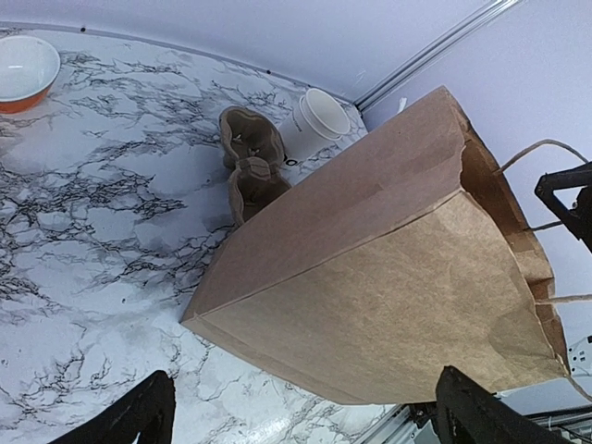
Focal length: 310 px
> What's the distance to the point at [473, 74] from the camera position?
Around 654 millimetres.
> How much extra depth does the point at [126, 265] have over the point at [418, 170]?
I'd say 159 millimetres.
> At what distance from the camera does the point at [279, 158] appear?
Depth: 460 millimetres.
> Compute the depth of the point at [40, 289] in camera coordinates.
Maybe 225 millimetres.
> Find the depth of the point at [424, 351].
Its depth is about 197 millimetres.
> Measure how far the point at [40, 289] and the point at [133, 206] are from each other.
They're about 145 millimetres apart.
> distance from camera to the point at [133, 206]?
Maybe 327 millimetres.
